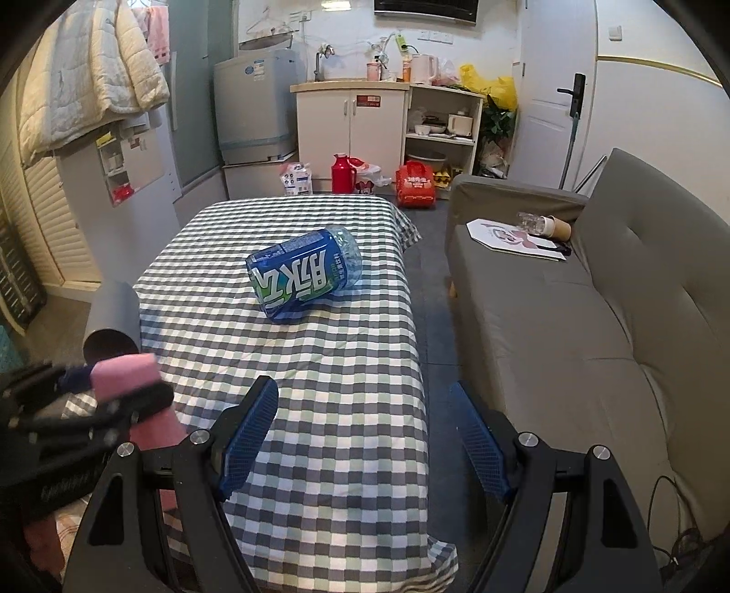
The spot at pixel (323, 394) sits 222 mm from the camera.
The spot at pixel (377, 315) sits 292 mm from the camera.
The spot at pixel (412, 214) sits 1662 mm from the camera.
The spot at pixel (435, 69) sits 1303 mm from the camera.
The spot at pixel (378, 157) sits 1661 mm from the camera.
